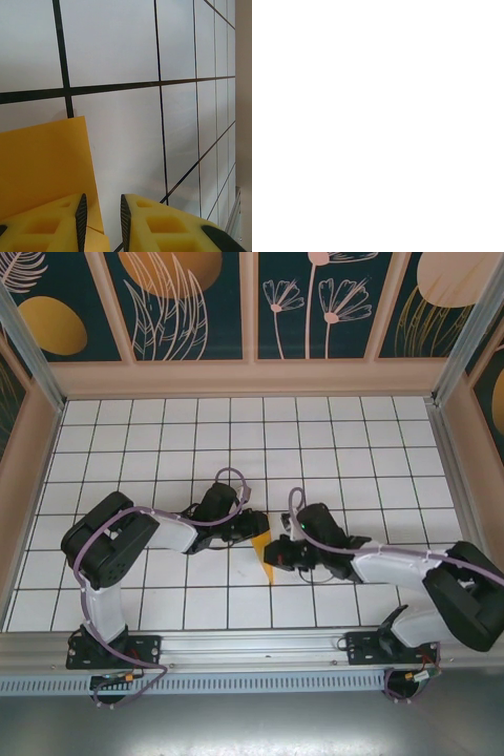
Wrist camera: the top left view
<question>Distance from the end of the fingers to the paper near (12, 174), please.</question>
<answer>About 4.2 centimetres.</answer>
